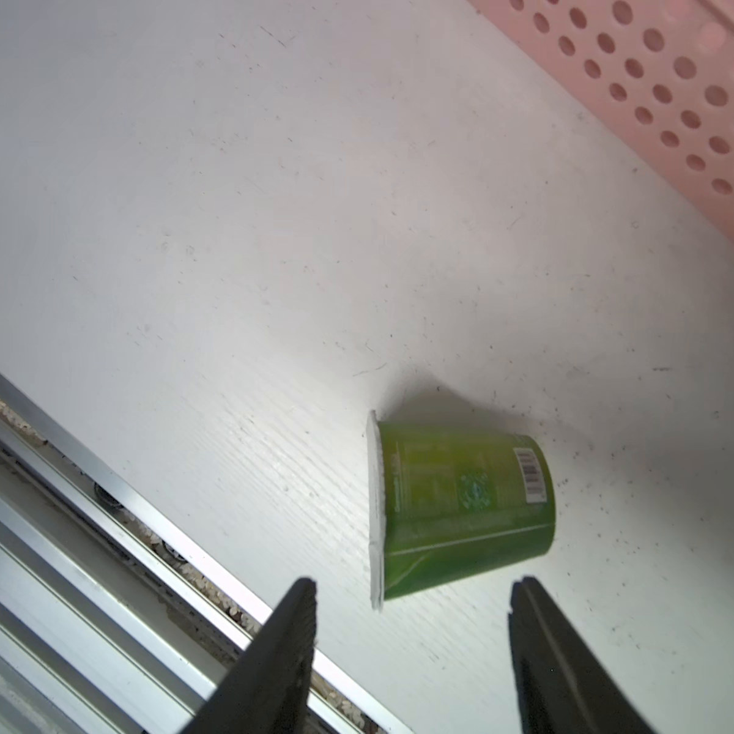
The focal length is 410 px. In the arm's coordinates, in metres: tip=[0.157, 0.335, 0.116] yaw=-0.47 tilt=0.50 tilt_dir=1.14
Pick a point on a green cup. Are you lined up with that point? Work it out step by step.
Green cup: at (461, 487)
Spot straight below the gripper: (416, 531)
Offset right in the image ≈ 0.016 m
Offset up in the image ≈ 0.011 m
Image right, in the arm's axes = (cos(yaw), sin(yaw)) = (cos(-0.47), sin(-0.47)) = (0.892, -0.453)
Image up, in the arm's axes = (-sin(yaw), cos(yaw)) = (0.453, 0.892)
Move = offset right × image right + offset up × image up = 0.016 × (0.892, -0.453) + 0.011 × (0.453, 0.892) = (0.019, 0.003) m
Goal = tip + move = (0.157, 0.335) + (0.019, 0.003) = (0.176, 0.338) m
Distance to move = √(0.019² + 0.003²) = 0.019 m
Lined up (within 0.02 m)? 0.019 < 0.02, so yes
